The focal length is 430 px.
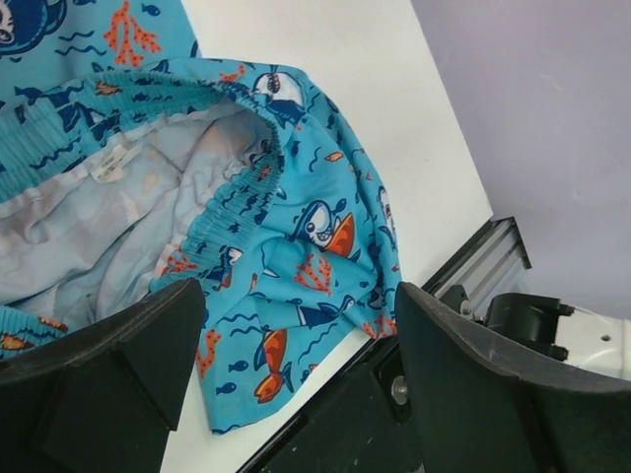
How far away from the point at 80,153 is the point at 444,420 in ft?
0.890

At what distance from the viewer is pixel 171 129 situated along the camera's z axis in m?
0.328

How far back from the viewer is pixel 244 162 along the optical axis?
339mm

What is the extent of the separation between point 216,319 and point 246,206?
0.281 ft

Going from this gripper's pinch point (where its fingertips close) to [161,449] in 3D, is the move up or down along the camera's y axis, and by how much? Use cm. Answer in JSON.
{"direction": "down", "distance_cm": 3.8}

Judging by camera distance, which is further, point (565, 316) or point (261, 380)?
point (565, 316)

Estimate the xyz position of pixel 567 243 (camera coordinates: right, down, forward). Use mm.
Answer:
(390, 11, 661)

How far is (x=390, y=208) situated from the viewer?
50.5cm

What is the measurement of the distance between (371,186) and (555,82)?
0.361m

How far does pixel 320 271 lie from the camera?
371 millimetres

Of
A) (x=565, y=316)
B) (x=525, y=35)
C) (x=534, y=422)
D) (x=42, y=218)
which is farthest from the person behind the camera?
(x=525, y=35)

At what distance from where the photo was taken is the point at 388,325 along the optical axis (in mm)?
404

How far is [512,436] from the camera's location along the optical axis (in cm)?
6.0

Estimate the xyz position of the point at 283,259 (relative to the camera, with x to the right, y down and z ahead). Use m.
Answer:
(-0.028, 0.020, 0.370)

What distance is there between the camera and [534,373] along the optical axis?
6.9cm

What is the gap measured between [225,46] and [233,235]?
0.192 m

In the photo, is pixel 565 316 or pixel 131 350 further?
pixel 565 316

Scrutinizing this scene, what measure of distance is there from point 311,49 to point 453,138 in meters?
0.268

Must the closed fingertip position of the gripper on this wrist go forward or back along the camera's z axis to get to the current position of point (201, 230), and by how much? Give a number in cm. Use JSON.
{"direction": "forward", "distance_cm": 15.9}

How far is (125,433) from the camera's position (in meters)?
0.090

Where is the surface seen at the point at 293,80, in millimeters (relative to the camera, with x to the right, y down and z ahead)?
(-19, -134, 367)

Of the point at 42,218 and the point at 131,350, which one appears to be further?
the point at 42,218

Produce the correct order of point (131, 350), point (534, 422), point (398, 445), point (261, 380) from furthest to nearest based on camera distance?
point (398, 445)
point (261, 380)
point (131, 350)
point (534, 422)

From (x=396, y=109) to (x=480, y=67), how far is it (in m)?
0.194

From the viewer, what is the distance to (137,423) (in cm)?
9.6

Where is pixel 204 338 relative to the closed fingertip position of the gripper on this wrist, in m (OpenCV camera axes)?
(-0.076, 0.058, 0.168)

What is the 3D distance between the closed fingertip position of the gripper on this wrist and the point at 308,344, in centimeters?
25.5
